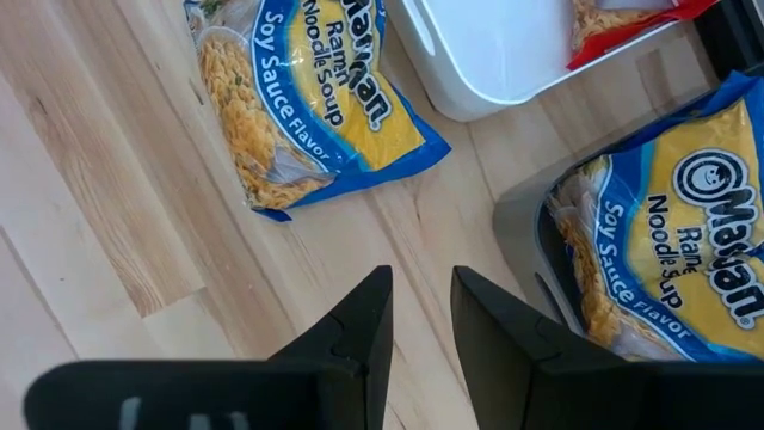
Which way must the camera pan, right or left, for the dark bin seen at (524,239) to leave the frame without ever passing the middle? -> Left
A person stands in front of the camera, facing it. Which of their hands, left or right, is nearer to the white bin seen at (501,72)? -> Left
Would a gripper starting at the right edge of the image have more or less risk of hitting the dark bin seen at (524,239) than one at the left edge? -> More
